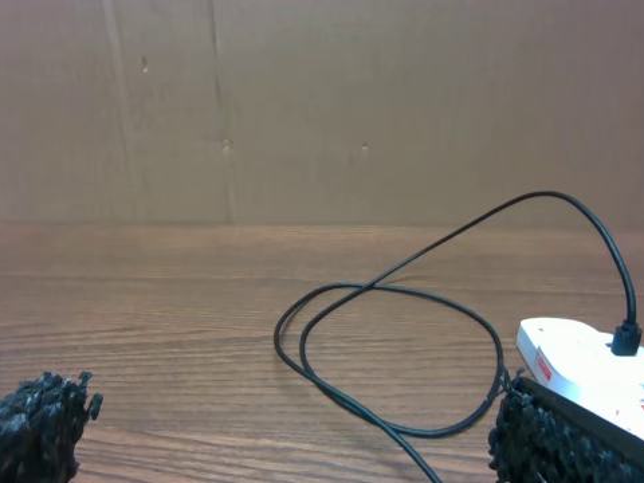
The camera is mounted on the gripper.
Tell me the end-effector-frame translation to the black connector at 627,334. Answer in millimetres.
right 230, down 113 and forward 174
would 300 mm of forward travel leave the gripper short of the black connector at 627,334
nope
